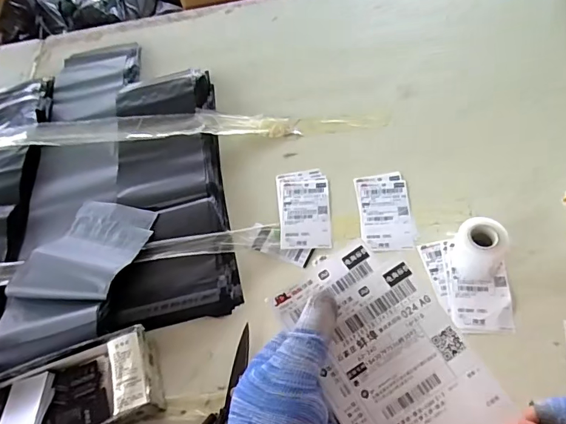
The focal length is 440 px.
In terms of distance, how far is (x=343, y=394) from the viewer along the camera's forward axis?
266mm

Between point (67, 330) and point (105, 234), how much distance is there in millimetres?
155

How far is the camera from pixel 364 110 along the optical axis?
80.5 cm

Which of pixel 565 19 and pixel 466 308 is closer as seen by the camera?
pixel 466 308

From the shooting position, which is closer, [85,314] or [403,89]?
[85,314]

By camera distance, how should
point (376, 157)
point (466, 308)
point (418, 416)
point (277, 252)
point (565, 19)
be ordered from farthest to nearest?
point (565, 19) > point (376, 157) > point (277, 252) > point (466, 308) > point (418, 416)

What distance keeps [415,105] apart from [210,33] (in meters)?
0.468

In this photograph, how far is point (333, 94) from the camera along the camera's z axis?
84.4cm

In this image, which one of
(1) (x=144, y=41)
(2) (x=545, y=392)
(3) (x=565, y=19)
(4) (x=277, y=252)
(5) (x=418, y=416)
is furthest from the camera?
(1) (x=144, y=41)

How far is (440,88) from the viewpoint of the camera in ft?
2.644

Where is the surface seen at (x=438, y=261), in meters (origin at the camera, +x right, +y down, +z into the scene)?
(0.220, 0.071, 0.615)

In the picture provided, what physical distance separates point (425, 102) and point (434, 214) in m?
0.241

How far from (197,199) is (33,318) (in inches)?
10.80

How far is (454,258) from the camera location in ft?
2.000

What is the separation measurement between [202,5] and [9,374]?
83.9 centimetres

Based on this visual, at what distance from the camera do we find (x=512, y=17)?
870mm

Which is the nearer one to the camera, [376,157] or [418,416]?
[418,416]

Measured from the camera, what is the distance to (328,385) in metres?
0.269

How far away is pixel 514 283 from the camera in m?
0.580

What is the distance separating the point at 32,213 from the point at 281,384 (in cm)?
64.1

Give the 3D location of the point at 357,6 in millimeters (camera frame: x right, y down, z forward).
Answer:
(164, -453, 971)

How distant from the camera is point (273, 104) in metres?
0.830

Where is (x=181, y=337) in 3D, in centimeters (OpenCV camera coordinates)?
(-13.7, 17.0, 60.8)
